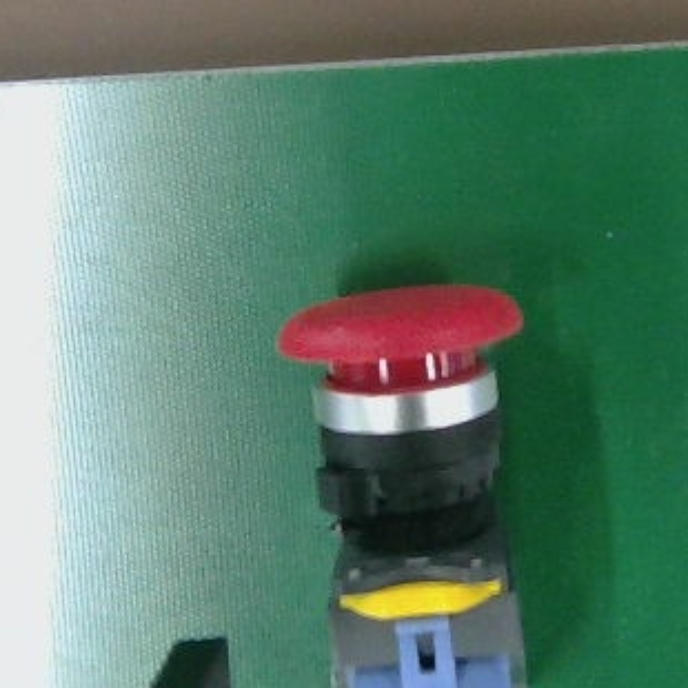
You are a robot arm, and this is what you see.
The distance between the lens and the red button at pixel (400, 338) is 6.4 inches.
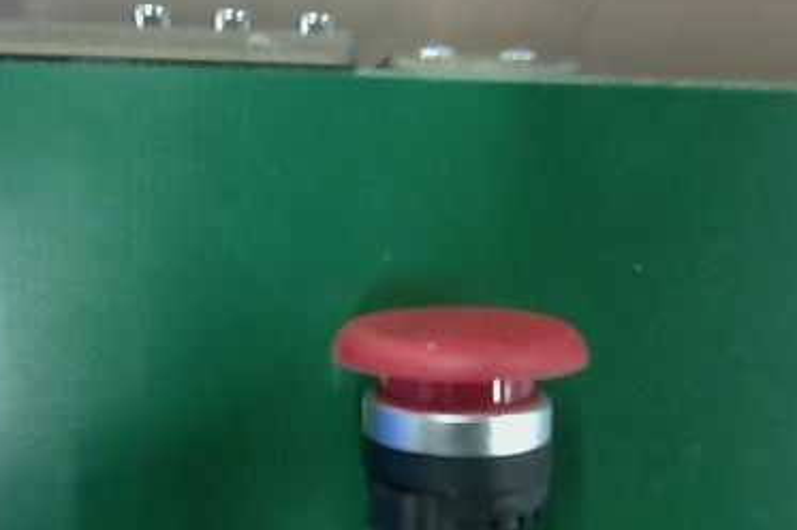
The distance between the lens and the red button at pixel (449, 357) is 6.0 inches.
